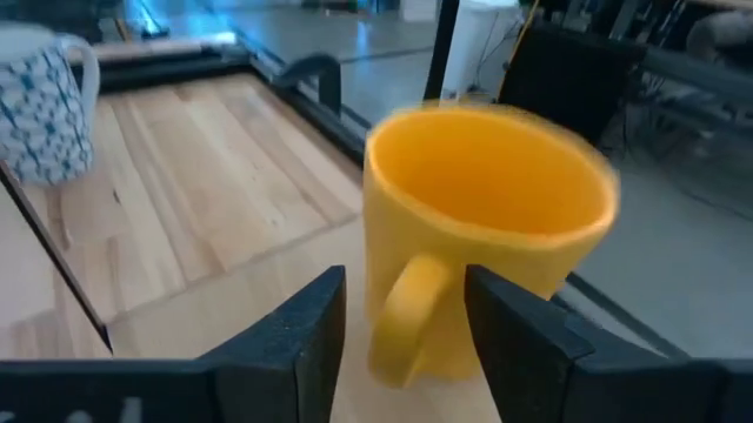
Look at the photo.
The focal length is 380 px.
(1) Please identify whether the handle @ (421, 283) or the patterned mug @ (45, 107) is farther from the gripper's fingertips.
Solution: the patterned mug
(2) Moving left or right — which one takes the gripper toward the glossy yellow-orange mug @ (511, 206)?
Solution: right
(3) Does the glossy yellow-orange mug @ (511, 206) need to move down or up in the image so that it reaches the handle?
Solution: down
(4) With the handle as the destination, does the glossy yellow-orange mug @ (511, 206) travel closer to the camera or farther from the camera?
Solution: closer
